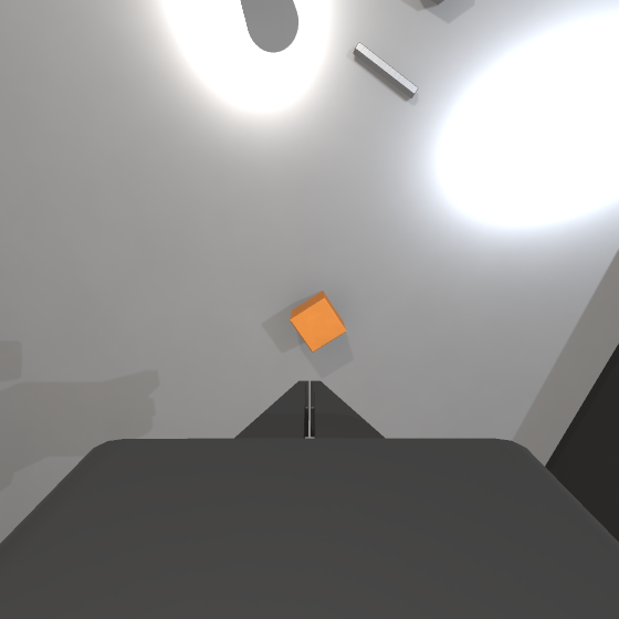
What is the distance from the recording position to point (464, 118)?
270mm

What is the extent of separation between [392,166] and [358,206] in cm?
4.4

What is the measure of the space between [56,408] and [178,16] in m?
0.390

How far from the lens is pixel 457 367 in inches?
12.83

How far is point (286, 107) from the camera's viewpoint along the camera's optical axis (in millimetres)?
268

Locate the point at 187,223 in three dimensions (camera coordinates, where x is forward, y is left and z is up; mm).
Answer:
(291, 113, 79)

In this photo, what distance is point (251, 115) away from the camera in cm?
27.0

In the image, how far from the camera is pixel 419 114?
0.883 feet

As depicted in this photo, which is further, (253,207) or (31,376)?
(31,376)

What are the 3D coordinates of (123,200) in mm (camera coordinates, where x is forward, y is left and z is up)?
(287, 170, 99)

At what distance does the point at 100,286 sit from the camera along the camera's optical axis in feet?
1.004

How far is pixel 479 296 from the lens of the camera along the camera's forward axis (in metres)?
0.308

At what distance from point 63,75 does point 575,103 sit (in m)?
0.431

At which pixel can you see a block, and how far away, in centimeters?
[317,322], 27.6 centimeters

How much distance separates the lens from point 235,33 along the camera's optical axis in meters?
0.255

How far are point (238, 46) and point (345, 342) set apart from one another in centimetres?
27.2

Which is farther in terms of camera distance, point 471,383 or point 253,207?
point 471,383
